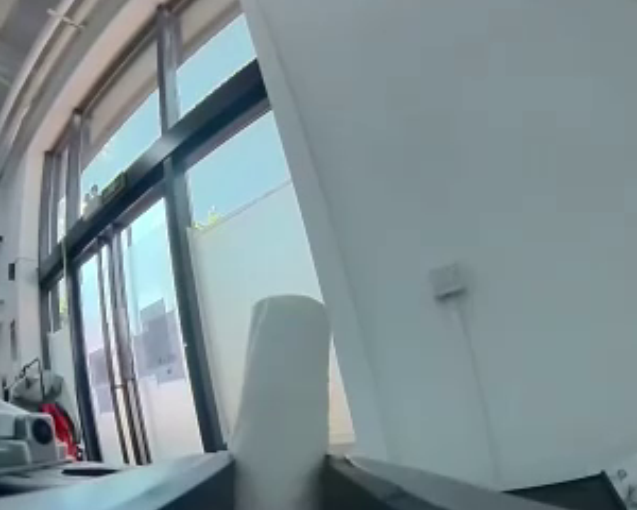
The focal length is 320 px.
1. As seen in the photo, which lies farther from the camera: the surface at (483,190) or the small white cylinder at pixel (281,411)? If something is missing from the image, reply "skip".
The surface at (483,190), it's more distant.
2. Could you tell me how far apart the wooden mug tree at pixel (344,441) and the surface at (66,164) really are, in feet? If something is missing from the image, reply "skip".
skip
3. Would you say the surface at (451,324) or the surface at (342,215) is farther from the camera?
The surface at (342,215) sits farther back.
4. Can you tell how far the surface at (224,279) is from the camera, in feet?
I'd estimate 5.5 ft.
